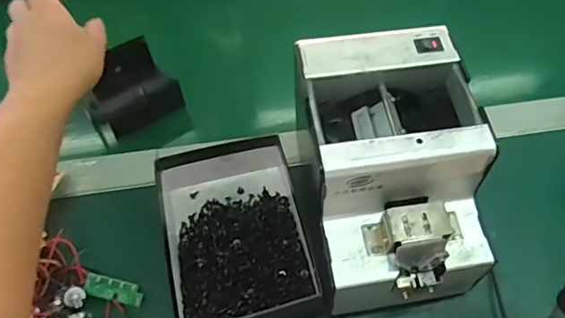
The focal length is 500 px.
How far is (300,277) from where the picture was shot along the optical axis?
0.419m

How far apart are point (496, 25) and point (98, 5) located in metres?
1.079

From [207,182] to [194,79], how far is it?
46.4 cm

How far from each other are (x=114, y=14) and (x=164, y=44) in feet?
0.297

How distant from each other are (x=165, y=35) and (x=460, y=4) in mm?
924

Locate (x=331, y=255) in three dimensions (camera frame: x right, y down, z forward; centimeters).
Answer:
(3.6, 7.1, 36.6)

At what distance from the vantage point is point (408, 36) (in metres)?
0.389

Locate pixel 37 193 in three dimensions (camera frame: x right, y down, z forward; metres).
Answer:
(-0.156, 0.022, 0.336)

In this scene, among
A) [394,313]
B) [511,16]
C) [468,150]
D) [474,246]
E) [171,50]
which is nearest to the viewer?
[468,150]

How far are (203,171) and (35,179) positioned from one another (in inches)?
7.19

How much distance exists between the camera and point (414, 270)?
361mm

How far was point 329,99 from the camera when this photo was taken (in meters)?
0.402

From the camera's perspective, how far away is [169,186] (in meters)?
0.492

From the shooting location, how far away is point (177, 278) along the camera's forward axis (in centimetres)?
43.1

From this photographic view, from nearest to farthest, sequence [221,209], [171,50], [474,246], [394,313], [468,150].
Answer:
[468,150] → [474,246] → [394,313] → [221,209] → [171,50]

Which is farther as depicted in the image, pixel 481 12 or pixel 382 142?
pixel 481 12

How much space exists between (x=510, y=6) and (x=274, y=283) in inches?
49.41

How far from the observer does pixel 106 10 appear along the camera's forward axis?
2.853ft

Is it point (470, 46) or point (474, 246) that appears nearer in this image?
point (474, 246)

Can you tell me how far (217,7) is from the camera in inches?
33.21

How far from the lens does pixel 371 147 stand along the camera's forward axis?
33.3 centimetres

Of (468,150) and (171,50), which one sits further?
(171,50)

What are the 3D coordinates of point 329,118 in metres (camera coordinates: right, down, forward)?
(0.040, -0.034, 0.421)
